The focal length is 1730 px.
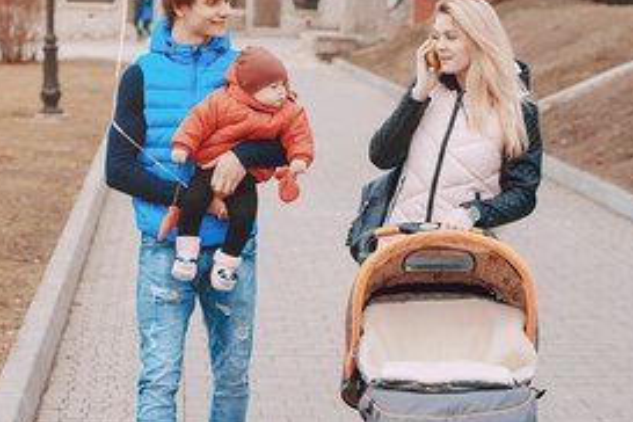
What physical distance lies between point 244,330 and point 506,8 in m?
33.3

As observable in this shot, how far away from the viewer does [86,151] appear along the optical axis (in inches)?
775

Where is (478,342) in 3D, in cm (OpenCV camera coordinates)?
(52, 42, 557)

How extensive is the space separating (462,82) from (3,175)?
11.6m

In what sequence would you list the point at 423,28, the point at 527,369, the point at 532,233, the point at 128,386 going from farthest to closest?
the point at 423,28 → the point at 532,233 → the point at 128,386 → the point at 527,369

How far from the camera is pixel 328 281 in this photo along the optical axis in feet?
39.4

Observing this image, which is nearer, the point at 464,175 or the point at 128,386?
the point at 464,175

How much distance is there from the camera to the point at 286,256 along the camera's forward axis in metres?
13.1

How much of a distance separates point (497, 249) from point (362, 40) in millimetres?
39770

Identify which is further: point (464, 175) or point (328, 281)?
point (328, 281)

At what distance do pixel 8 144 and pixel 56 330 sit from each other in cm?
1031

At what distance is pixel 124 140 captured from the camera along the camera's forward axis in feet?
19.5

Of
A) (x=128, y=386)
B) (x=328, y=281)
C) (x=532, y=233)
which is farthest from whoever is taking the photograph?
(x=532, y=233)

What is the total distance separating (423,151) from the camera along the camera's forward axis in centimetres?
573

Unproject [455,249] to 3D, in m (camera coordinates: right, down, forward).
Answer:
(0.43, 0.12, 5.42)

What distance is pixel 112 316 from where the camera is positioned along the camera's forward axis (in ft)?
34.7

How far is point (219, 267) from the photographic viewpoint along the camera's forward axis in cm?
590

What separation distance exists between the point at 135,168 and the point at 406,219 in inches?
37.5

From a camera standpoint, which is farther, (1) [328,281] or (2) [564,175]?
(2) [564,175]

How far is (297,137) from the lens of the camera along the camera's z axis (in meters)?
5.90

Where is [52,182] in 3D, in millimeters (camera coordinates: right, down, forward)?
(-2535, -278, 16563)

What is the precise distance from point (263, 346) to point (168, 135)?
13.2 ft

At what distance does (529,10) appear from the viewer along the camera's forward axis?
119ft
